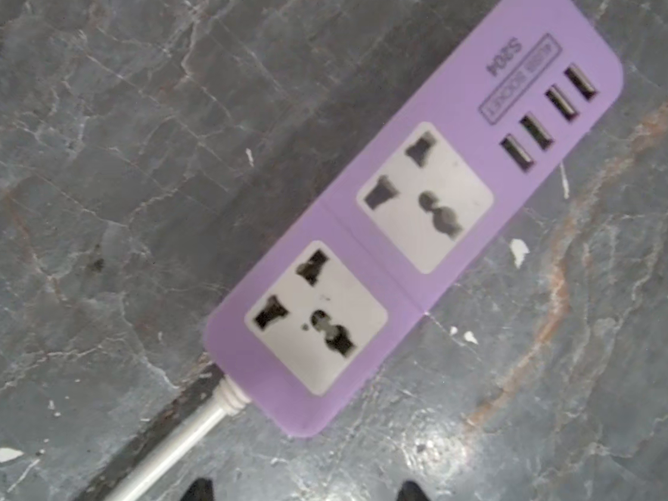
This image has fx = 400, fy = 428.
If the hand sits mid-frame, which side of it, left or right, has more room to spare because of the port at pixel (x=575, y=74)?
left

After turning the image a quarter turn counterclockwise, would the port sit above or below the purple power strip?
above

